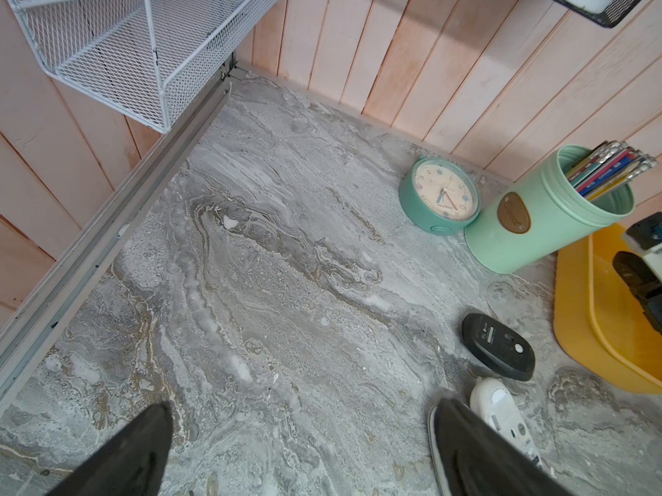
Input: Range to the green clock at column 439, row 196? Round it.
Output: Approx. 44 cm.
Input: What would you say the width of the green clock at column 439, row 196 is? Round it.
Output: Approx. 11 cm.
